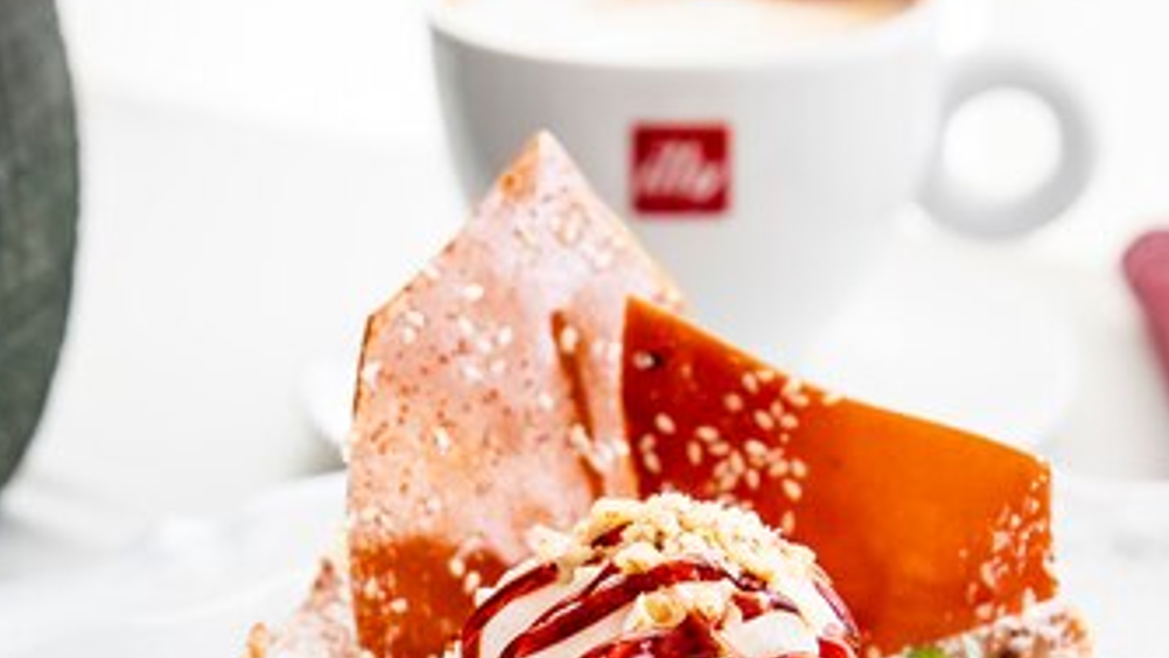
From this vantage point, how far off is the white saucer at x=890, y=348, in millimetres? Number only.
722
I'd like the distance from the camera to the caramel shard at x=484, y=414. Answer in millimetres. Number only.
576
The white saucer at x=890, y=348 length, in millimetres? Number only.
127
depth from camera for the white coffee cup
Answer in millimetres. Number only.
681
